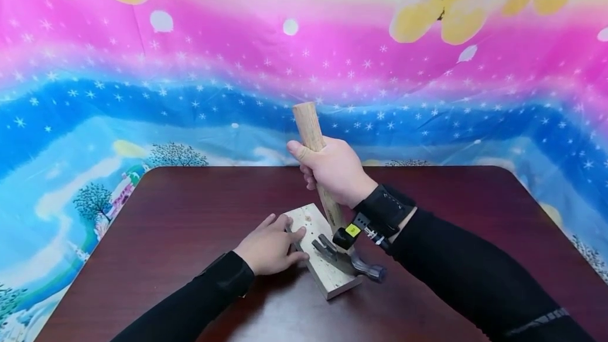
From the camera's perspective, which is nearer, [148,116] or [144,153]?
[148,116]

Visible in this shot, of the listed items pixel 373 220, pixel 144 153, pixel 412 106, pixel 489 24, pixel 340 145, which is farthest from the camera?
pixel 144 153

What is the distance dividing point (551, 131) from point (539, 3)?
327 mm

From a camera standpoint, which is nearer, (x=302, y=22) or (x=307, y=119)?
(x=307, y=119)

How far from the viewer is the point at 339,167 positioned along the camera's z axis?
1.201 feet

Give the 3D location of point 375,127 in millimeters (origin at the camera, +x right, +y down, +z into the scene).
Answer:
(165, -113, 632)

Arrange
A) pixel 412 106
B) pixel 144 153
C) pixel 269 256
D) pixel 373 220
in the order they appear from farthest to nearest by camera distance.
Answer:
pixel 144 153 > pixel 412 106 > pixel 269 256 > pixel 373 220

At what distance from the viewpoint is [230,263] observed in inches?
16.22

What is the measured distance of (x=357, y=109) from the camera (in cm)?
60.0

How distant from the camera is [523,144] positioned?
0.719 meters

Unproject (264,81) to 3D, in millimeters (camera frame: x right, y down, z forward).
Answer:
(-78, -199, 557)

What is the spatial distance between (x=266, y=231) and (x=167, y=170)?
44.1 centimetres

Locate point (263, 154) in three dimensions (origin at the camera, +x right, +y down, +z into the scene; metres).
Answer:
(-0.105, -0.048, 0.736)

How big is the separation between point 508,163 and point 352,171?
0.665 m

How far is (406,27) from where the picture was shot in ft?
1.615

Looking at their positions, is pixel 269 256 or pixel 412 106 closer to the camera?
pixel 269 256

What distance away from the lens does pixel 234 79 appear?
593 millimetres

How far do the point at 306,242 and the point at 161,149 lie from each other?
0.467 meters

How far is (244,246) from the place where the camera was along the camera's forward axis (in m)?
0.455

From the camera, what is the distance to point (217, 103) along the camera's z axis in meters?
0.654

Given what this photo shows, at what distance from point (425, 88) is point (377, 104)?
11.1 centimetres

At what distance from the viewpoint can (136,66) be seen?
0.548 meters

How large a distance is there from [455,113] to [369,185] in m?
0.422
